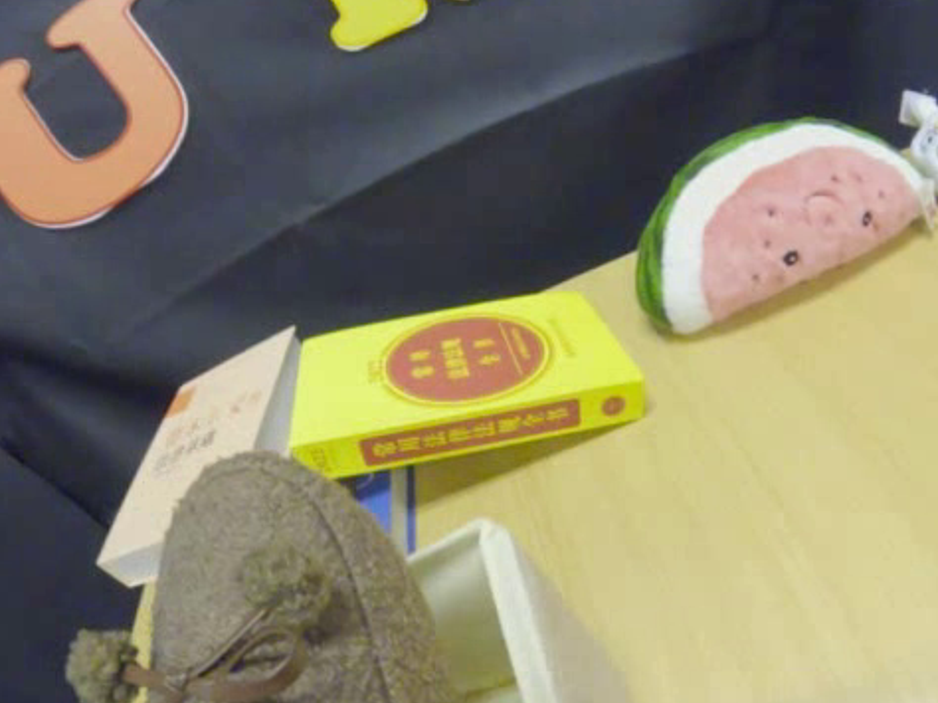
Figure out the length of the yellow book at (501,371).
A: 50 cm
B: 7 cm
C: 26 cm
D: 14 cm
C
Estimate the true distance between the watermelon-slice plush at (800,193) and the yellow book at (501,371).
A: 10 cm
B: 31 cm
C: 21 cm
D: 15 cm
B
